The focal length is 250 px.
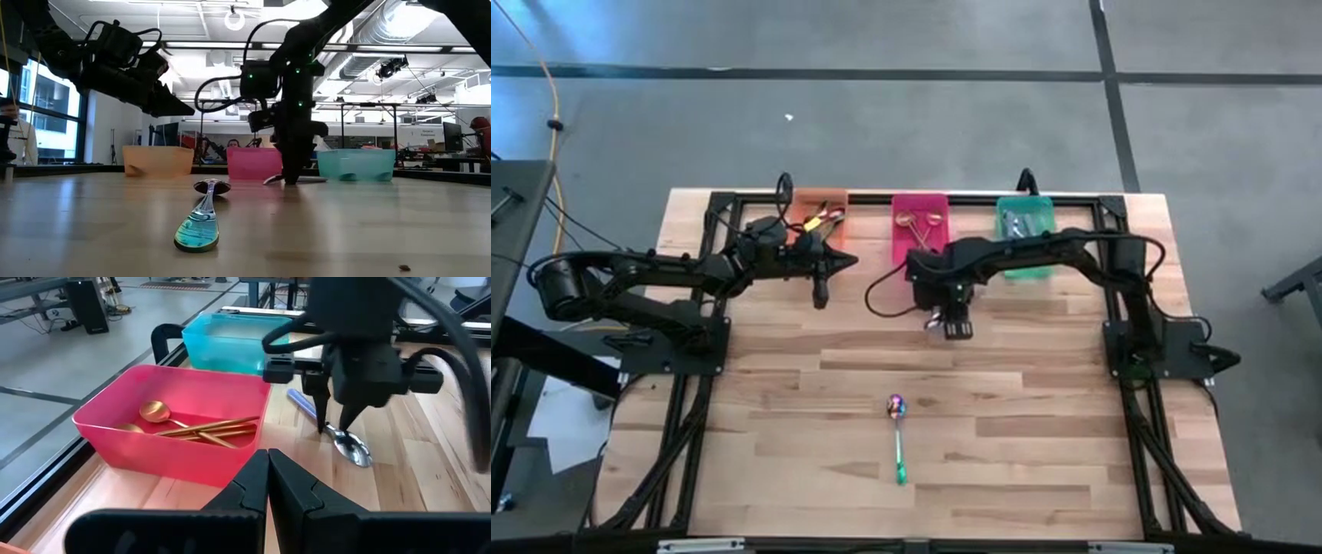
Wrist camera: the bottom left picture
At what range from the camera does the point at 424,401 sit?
37.6 centimetres

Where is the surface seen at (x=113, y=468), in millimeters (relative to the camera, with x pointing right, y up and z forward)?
(-148, -56, 275)

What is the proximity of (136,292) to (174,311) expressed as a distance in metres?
1.553

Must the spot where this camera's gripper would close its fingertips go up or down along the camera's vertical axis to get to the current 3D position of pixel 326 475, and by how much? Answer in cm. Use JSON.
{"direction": "down", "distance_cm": 4.3}

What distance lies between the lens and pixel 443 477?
10.39 inches

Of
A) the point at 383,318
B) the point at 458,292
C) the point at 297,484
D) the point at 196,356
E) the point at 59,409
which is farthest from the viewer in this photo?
the point at 458,292

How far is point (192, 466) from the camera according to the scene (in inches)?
9.36

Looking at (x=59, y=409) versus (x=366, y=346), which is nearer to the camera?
(x=366, y=346)

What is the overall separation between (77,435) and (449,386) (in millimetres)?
556

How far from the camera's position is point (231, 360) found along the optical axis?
431 millimetres

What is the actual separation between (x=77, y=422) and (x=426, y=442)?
15.77 inches

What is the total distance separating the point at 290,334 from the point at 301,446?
1.246 feet

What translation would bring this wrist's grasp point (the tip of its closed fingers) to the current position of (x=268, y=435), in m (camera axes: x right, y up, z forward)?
(0.017, -0.004, 0.208)

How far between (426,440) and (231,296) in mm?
4183

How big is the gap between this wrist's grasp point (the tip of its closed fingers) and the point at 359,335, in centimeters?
12.4

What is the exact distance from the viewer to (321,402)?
287mm

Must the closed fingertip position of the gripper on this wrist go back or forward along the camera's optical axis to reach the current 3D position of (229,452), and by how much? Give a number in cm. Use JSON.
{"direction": "forward", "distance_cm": 10.4}

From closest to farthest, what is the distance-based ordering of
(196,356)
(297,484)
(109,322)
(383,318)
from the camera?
1. (297,484)
2. (383,318)
3. (196,356)
4. (109,322)

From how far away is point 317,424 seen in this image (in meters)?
0.335

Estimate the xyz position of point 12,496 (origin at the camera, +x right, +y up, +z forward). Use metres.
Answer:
(-0.216, -0.071, 0.226)

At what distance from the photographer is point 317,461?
283 millimetres

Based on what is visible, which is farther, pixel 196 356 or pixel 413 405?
pixel 196 356

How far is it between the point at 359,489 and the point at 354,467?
29 millimetres

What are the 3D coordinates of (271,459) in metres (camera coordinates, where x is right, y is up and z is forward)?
(0.009, -0.015, 0.092)

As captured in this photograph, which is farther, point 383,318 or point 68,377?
point 68,377

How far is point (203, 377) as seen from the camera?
317 millimetres

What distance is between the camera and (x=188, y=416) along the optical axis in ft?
1.143
